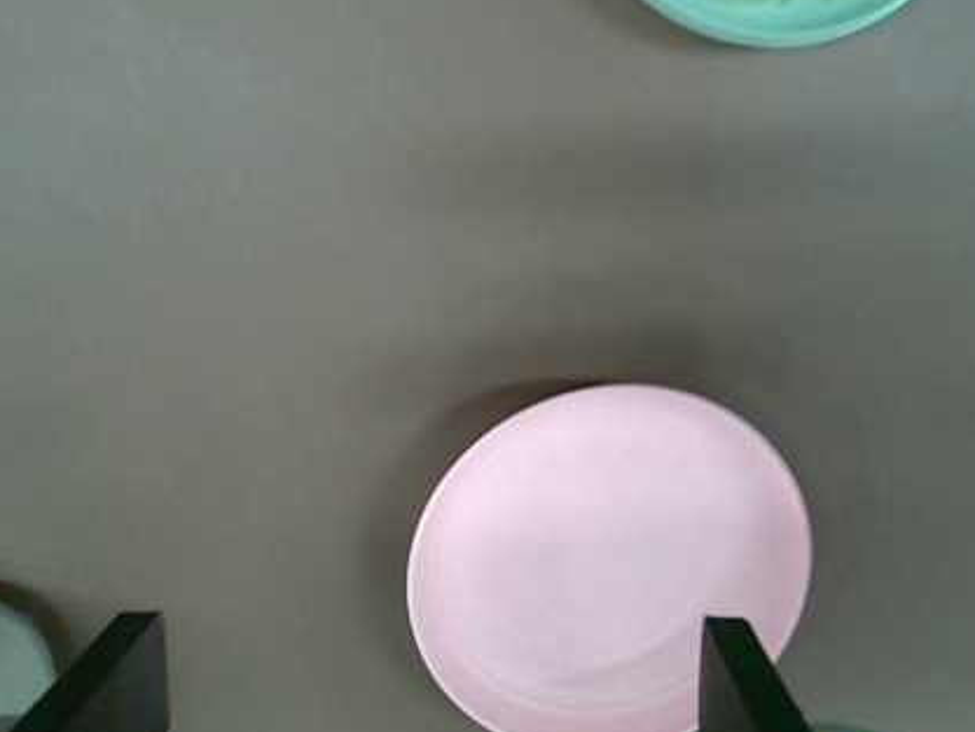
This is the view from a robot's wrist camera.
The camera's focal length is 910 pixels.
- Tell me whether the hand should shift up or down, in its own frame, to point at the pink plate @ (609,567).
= down
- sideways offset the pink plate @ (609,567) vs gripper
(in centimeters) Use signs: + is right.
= 7.1
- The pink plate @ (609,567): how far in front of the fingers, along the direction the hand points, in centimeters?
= 29.0
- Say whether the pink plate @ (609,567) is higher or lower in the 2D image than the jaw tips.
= higher
